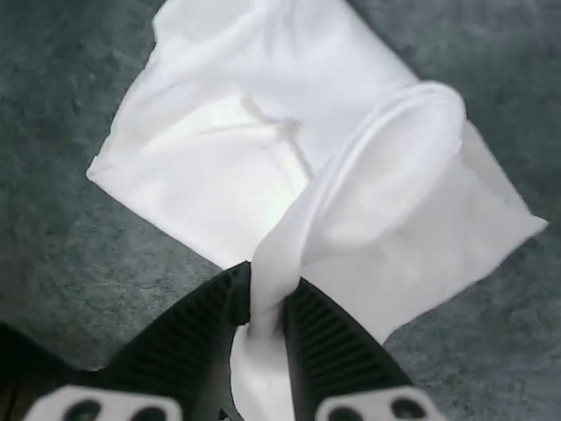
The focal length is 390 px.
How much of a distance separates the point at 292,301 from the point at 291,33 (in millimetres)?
112

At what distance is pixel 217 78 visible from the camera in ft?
0.559

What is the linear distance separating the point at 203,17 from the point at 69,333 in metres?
0.201

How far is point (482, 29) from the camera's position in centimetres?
17.1

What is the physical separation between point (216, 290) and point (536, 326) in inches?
8.42

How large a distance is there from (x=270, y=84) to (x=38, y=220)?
5.68 inches

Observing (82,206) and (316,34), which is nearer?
(316,34)

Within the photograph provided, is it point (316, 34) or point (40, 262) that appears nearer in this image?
point (316, 34)

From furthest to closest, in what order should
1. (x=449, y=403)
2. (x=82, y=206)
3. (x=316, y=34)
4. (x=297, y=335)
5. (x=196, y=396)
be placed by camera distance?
1. (x=449, y=403)
2. (x=82, y=206)
3. (x=316, y=34)
4. (x=297, y=335)
5. (x=196, y=396)

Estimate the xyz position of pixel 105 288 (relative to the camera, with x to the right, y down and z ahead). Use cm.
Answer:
(-10.6, 4.5, 22.9)

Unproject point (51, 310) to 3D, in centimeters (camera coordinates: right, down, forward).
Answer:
(-14.2, 6.0, 23.6)

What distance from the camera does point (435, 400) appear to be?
0.264m

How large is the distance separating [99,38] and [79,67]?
1.7cm

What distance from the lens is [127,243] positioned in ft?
0.710

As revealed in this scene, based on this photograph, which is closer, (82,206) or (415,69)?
(415,69)

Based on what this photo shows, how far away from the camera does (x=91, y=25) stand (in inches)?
6.75

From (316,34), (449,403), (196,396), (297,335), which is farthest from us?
(449,403)

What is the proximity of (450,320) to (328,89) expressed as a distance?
15.5 centimetres

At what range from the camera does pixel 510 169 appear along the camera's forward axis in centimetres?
19.6

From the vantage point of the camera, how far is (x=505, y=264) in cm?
21.9

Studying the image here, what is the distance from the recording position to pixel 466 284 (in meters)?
0.221

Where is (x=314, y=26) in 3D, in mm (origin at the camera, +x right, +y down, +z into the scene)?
(11, -77, 166)

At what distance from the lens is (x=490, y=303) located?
23.0cm
